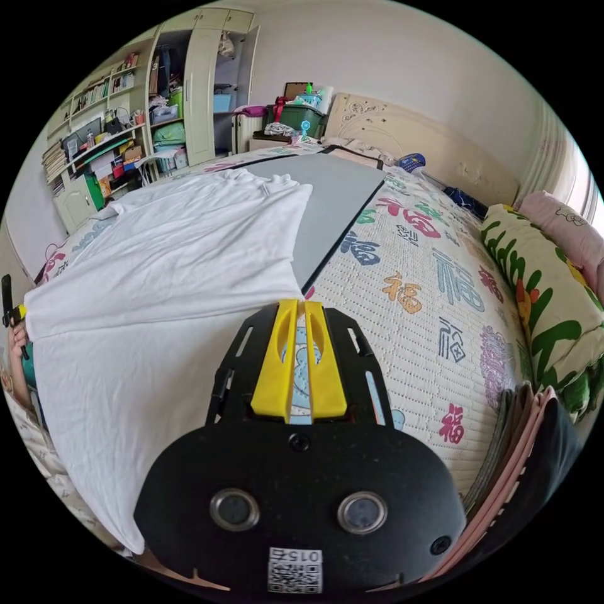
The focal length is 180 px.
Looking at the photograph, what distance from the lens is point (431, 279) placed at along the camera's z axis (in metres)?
0.365

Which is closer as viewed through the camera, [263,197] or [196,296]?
[196,296]

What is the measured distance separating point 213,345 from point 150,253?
24.0 cm

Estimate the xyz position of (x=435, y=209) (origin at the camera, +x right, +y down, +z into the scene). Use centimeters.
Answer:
(76.4, -54.5, 75.8)

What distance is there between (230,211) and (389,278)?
40.3 cm

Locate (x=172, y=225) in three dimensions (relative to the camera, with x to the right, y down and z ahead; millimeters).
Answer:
(-298, -182, 318)

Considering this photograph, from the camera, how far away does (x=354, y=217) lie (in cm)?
45.5

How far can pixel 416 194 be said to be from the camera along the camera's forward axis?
2.835 ft

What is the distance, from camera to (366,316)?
28.3cm

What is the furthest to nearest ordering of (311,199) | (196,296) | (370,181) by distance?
(370,181) → (311,199) → (196,296)

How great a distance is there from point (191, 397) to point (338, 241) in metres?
0.383

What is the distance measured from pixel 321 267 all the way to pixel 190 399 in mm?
288

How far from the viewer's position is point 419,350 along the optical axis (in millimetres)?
257

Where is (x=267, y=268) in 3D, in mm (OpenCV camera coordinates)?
(-53, -56, 262)

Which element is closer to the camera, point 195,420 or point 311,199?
point 195,420

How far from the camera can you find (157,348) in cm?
17.5

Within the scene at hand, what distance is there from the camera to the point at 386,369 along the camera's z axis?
0.235 meters

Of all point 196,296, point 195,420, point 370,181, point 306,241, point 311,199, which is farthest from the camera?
point 370,181

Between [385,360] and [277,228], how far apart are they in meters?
0.317

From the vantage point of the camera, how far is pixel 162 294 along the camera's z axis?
0.214 meters

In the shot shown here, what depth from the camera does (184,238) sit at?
293 mm

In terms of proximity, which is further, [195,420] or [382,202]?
[382,202]

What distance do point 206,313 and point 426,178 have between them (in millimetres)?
2601
